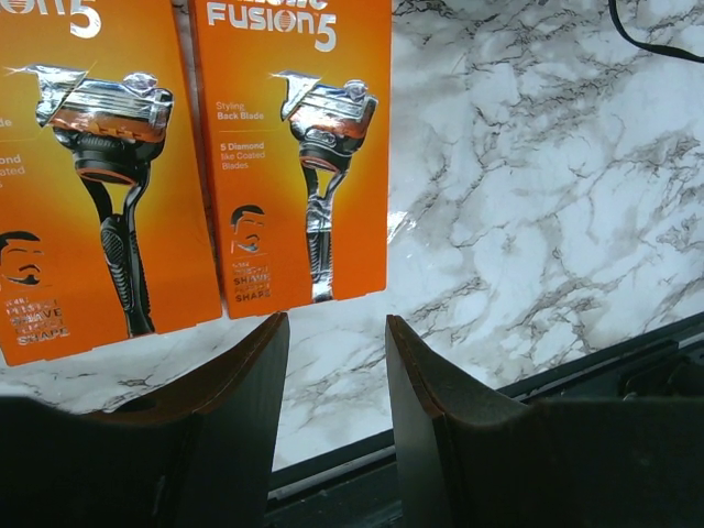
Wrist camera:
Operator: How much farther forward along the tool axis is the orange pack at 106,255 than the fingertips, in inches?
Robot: 2 inches
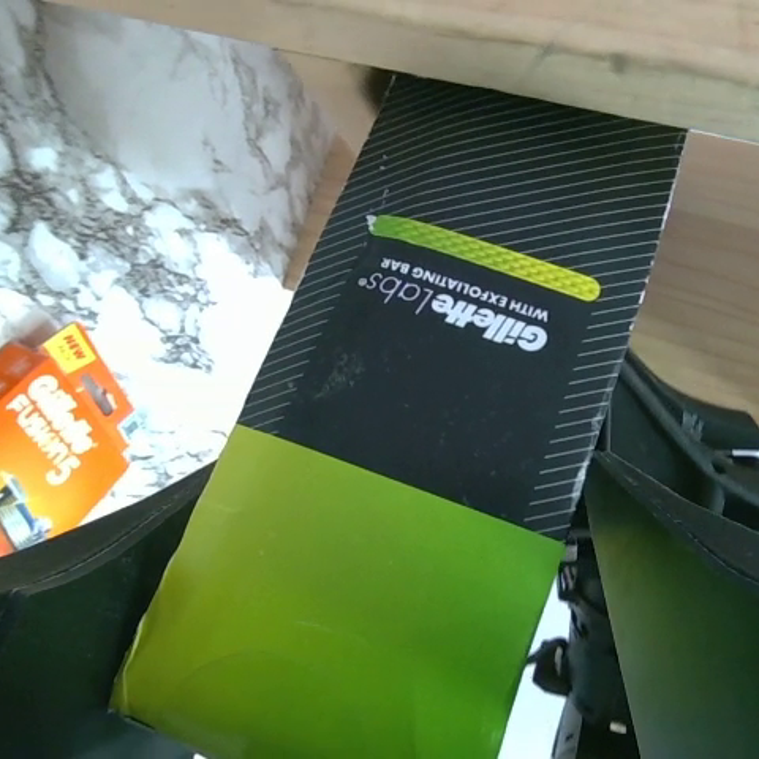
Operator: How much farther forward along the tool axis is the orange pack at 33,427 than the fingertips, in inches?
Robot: 4 inches
